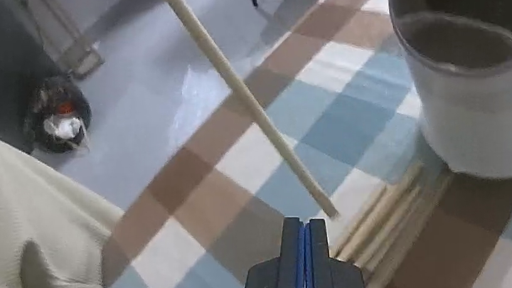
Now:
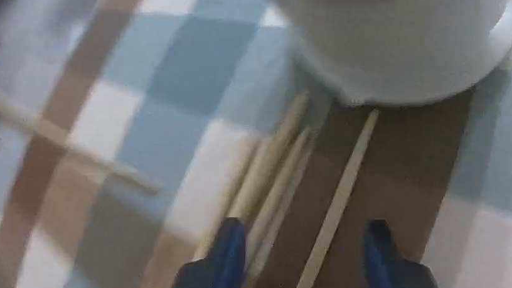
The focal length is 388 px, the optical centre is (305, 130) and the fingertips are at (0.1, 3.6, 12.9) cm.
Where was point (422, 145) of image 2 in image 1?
[490, 205]
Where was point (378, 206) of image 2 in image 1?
[455, 238]
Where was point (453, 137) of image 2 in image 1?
[511, 203]
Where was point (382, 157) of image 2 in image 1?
[463, 208]
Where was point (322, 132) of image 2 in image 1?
[431, 188]
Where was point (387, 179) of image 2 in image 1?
[464, 223]
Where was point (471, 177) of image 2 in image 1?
out of view
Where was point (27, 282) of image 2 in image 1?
[145, 260]
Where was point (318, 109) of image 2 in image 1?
[429, 173]
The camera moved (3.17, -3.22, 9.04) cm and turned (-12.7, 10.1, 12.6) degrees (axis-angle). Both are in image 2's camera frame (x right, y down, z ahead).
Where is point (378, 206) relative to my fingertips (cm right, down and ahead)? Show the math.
In image 1: (455, 238)
Lens distortion: large, but it mostly cancels out here
Without the rotation = (455, 238) rotated by (12.7, -10.1, -12.6) degrees = (387, 122)
Parallax in y = 122 − 206 = -84 px
Pixels from centre = 122 − 130 = -8 px
Depth = (focal length × move down − pixels from centre × move ahead) ÷ parallax = (388 × (-3.22) − (-8) × 9.04) ÷ (-84) = (-1249.36 − (-72.32)) ÷ (-84) = -1177.04 ÷ (-84) = 14.0 cm
Right of the camera = (x − centre x) × depth ÷ focal length = (378 − 305) × 14.0 ÷ 388 = 2.6 cm
Down from the camera = (y − centre y) × depth ÷ focal length = (206 − 130) × 14.0 ÷ 388 = 2.7 cm
Offset = (right, down, depth) − fingertips = (2.6, 2.7, 14.0) − (0.1, 3.6, 12.9) = (2.5, -0.9, 1.1) cm
Would the fingertips close on that exact spot? maybe
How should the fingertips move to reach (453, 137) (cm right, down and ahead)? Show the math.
In image 1: (511, 203)
Lens distortion: too large to triangulate
Estimated depth ≈ 14.9 cm
Right of the camera ≈ 6.0 cm
Down from the camera ≈ 0.3 cm
Offset = (right, down, depth) − fingertips = (6.0, 0.3, 14.9) − (0.1, 3.6, 12.9) = (5.9, -3.3, 2.0) cm
Would the fingertips close on that exact spot? no
